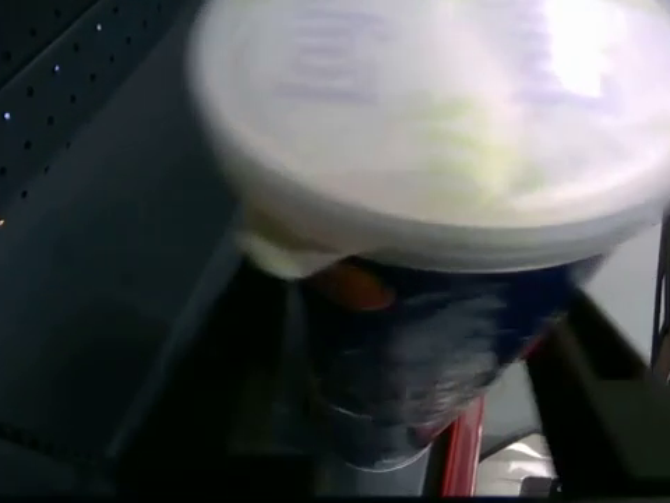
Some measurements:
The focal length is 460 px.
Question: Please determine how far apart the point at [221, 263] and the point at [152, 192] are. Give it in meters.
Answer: 0.079 meters

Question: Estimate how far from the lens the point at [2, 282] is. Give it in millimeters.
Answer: 279 millimeters

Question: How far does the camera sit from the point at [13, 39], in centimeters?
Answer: 30.5 centimeters

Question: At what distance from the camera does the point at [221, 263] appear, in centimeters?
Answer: 28.2 centimeters

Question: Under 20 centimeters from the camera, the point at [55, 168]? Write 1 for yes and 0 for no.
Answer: 0

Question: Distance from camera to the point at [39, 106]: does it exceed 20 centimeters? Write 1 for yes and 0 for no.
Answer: 1

